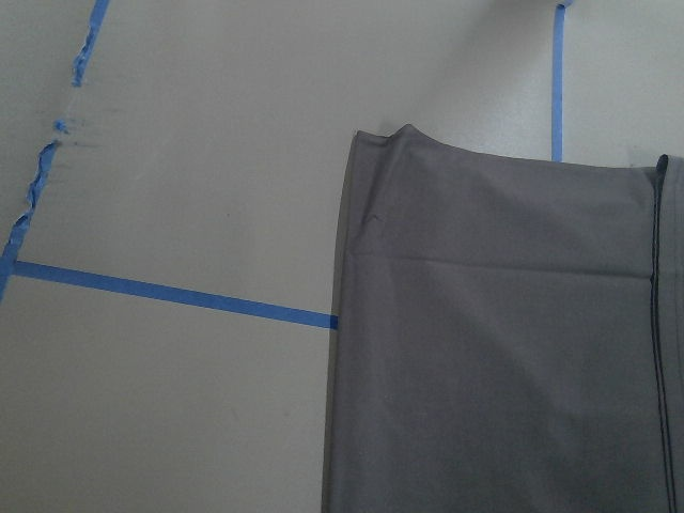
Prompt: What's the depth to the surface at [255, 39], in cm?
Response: The camera is 41.4 centimeters from the surface at [255, 39].

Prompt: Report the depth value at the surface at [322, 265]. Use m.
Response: Its depth is about 0.370 meters.

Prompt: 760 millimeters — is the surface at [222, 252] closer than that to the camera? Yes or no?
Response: Yes

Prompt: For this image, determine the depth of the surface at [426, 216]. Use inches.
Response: It's 15.5 inches away.

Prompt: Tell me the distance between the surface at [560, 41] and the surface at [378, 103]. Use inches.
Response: Somewhere around 7.8 inches.

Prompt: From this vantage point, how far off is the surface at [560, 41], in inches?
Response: Maybe 18.5 inches.

